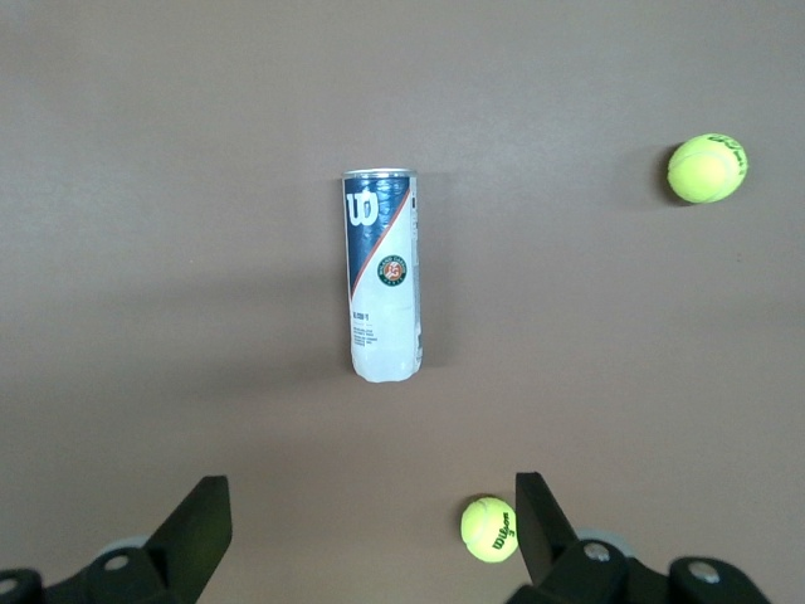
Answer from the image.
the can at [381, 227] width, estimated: 6.9 centimetres
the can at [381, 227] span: 20.5 centimetres
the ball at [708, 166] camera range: 46.1 centimetres
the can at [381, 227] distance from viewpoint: 45.4 centimetres
